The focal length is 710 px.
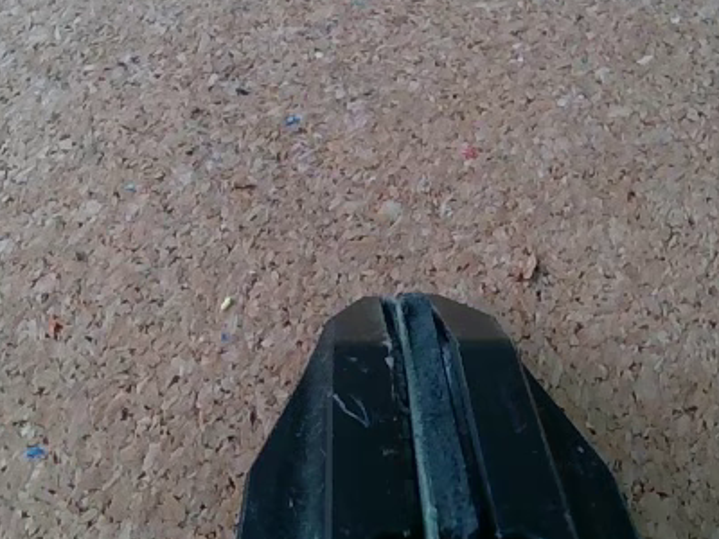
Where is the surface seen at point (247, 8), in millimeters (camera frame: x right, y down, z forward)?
(-22, -52, 139)

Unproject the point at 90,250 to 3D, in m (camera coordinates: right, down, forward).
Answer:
(-0.045, -0.003, 0.116)

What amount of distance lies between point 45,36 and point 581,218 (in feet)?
0.351

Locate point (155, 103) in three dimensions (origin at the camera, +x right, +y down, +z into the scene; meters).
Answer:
(-0.038, -0.031, 0.129)

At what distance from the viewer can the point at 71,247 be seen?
0.116 meters

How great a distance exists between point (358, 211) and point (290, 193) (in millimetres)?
12

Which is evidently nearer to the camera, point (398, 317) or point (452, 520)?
point (452, 520)

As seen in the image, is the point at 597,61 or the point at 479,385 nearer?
the point at 479,385

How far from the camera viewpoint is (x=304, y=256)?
4.52 inches

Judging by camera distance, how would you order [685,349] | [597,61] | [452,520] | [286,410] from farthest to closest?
[597,61] → [685,349] → [286,410] → [452,520]

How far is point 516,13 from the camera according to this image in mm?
137

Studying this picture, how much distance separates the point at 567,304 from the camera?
0.362ft

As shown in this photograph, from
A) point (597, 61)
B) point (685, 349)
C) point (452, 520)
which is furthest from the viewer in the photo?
point (597, 61)

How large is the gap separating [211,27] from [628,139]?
0.264 feet

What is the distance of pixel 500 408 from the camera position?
7.2 cm

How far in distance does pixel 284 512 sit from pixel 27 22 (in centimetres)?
11.9

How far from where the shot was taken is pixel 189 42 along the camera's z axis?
0.444 ft

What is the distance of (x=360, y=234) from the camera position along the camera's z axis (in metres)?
0.117

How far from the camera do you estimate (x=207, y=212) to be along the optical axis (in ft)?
0.389

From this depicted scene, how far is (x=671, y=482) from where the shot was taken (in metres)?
0.099

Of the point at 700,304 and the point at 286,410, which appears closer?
the point at 286,410
